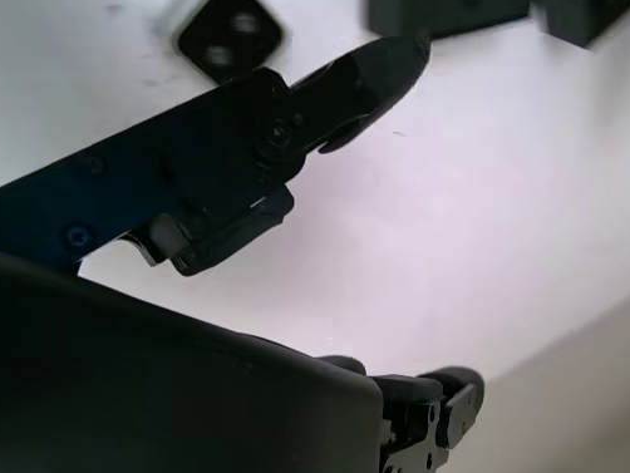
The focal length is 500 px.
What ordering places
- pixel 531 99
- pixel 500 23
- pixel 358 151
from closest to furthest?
pixel 500 23 < pixel 358 151 < pixel 531 99

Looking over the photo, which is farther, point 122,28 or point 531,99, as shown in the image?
point 531,99

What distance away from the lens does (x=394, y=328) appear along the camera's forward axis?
456mm

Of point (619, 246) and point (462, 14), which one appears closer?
point (462, 14)

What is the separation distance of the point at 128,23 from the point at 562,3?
0.244 metres

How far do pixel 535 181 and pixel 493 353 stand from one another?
26.7 cm

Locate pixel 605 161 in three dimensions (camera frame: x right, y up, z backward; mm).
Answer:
(295, 76, -485)

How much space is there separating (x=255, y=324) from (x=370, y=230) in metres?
0.110

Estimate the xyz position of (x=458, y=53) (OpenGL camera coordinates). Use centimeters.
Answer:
(9.2, 11.6, -31.3)

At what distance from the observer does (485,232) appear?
0.449 m

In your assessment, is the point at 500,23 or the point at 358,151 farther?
the point at 358,151

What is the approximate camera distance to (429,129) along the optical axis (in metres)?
0.340

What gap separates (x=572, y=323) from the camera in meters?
0.702

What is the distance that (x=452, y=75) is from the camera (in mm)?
321

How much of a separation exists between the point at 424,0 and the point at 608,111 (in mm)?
296

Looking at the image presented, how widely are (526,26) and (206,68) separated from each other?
22.3cm

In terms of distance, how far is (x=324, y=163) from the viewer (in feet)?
1.027

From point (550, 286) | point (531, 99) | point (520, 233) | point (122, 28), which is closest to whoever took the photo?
point (122, 28)

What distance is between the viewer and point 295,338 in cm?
39.5

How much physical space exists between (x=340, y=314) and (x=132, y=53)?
25.1cm

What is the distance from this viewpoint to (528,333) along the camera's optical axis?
640 millimetres

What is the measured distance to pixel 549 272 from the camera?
56.7 centimetres

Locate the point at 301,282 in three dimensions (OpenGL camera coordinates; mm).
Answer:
(-9, -34, -362)
